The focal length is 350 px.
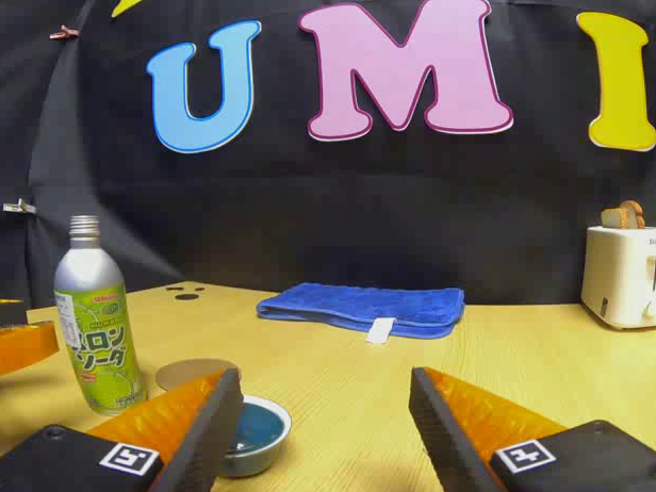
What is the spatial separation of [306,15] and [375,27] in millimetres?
165

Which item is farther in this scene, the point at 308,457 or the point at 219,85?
the point at 219,85

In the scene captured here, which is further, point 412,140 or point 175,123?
point 175,123

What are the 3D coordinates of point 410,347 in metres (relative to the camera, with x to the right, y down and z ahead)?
(0.116, 0.164, 0.453)

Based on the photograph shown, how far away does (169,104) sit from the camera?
0.761m

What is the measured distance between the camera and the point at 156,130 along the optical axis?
0.800 metres

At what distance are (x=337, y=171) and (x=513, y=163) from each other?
0.339 metres

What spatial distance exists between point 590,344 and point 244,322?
56.9 cm

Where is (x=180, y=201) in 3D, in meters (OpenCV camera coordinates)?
(-0.392, -0.130, 0.840)

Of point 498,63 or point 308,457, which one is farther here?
point 498,63

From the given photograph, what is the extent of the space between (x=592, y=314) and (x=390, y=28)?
0.696 m

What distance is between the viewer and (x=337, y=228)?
69.9 cm

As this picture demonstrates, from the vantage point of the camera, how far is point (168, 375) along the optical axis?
0.352 metres

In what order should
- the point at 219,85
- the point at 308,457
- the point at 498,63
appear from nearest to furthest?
the point at 308,457
the point at 498,63
the point at 219,85

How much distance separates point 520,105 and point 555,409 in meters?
0.522

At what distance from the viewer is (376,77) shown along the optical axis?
0.566 metres

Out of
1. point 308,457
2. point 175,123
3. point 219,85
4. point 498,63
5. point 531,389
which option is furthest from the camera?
point 175,123

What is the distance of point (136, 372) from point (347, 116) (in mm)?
588

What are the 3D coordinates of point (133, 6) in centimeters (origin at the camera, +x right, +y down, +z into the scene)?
(-66.7, -91.3, 74.0)

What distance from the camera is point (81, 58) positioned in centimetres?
84.8

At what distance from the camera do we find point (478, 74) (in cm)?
48.6

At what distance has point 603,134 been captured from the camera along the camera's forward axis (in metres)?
0.417

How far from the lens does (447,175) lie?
577mm
